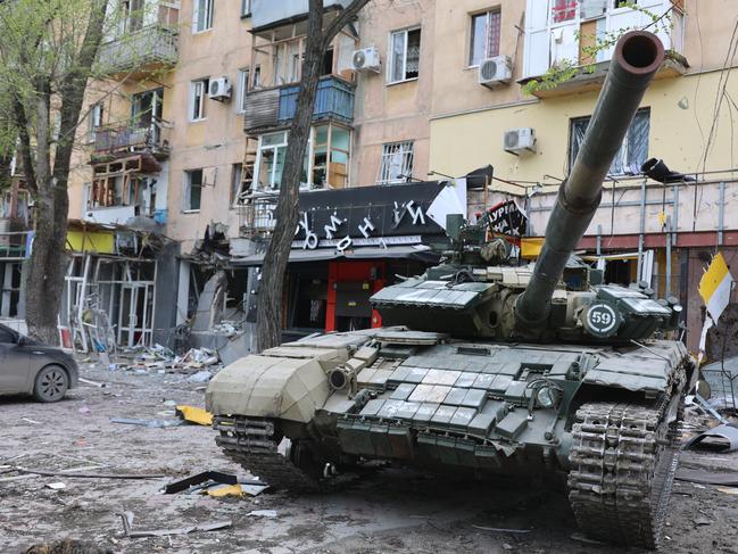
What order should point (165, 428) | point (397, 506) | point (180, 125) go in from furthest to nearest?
point (180, 125)
point (165, 428)
point (397, 506)

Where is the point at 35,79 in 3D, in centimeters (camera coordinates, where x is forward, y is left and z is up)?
(1540, 634, 376)

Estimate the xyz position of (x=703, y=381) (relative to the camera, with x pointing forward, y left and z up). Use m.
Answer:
(13.49, -5.57, -1.74)

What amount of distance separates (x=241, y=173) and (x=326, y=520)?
17.4 metres

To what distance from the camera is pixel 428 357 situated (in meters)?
6.62

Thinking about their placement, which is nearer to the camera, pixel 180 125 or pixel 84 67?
pixel 84 67

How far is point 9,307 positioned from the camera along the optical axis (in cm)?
3127

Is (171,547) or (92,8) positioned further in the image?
(92,8)

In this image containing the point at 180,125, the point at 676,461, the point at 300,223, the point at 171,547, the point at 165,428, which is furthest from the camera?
the point at 180,125

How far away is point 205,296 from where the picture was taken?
23.0m

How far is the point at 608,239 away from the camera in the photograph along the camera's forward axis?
48.8 ft

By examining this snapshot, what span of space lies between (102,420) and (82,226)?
529 inches

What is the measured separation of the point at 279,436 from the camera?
20.7ft

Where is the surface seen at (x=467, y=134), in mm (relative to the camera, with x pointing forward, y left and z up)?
(17812, -2176, 3127)

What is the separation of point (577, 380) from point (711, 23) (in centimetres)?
1166

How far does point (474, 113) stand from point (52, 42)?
8.73 metres

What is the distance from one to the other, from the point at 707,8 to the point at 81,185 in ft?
67.0

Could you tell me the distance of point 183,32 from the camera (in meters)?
24.4

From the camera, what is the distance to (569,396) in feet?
18.2

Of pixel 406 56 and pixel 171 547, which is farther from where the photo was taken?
pixel 406 56

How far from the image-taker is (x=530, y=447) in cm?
531

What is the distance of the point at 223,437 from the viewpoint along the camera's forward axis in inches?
253

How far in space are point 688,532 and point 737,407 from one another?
749 cm
